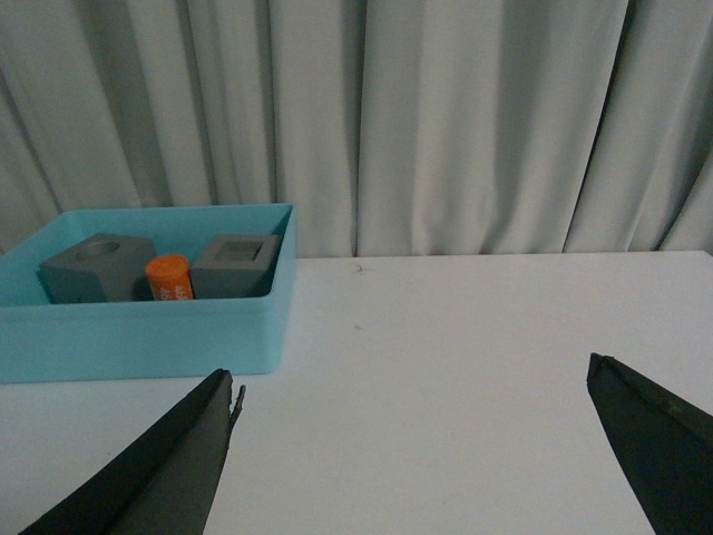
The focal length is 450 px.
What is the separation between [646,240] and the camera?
69.5cm

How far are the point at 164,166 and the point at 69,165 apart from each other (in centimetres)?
12.9

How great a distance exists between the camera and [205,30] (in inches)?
20.06

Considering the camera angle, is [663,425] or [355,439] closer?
[663,425]

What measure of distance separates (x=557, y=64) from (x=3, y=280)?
688 millimetres

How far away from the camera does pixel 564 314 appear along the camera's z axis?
565mm

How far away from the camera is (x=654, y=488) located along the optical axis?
82 millimetres

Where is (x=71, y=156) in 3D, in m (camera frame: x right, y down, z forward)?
(-0.384, -0.157, 0.591)

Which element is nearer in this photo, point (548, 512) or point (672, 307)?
point (548, 512)

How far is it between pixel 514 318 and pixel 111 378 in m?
0.47

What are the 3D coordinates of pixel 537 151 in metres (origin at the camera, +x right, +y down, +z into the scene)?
(0.242, -0.164, 0.593)

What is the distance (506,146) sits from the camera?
605mm

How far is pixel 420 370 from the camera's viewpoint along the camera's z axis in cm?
48.2

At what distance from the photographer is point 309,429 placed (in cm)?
41.5

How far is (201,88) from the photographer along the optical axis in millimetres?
567

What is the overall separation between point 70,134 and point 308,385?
45.4cm

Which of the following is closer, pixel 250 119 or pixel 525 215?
pixel 250 119
